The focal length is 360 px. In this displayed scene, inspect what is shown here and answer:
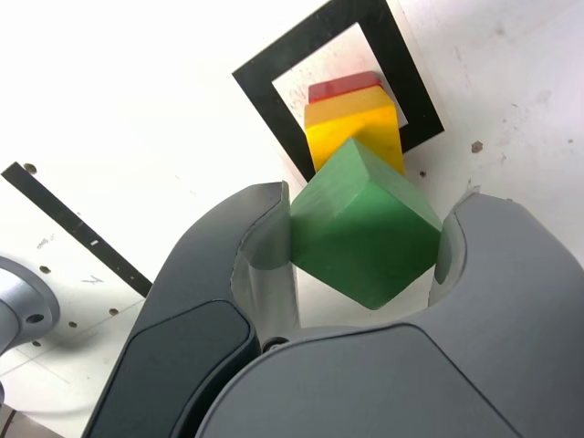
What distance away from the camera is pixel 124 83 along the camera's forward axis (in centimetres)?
22.8

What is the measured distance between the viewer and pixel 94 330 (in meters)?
0.354

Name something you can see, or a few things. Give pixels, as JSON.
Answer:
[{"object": "green cube", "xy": [366, 233]}]

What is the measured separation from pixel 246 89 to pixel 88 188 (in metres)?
0.145

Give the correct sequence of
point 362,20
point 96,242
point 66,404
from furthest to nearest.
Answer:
point 66,404 > point 96,242 > point 362,20

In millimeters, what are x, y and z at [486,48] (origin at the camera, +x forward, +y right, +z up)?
(209, 117, 101)

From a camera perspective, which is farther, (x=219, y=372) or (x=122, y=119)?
(x=122, y=119)

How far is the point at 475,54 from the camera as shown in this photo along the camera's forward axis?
0.210 meters

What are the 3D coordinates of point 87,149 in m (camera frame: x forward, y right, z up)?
(0.253, -0.144, 0.050)

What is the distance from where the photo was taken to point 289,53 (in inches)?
8.44

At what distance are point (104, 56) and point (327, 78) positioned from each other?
0.139 m

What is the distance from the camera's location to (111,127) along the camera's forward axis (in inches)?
9.58

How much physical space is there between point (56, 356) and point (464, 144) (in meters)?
0.440

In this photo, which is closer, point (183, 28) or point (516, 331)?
point (516, 331)

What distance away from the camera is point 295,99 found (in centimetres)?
22.9

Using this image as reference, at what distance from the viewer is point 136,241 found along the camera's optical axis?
0.293m

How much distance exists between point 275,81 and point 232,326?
0.188 m

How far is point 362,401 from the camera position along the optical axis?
0.052 m
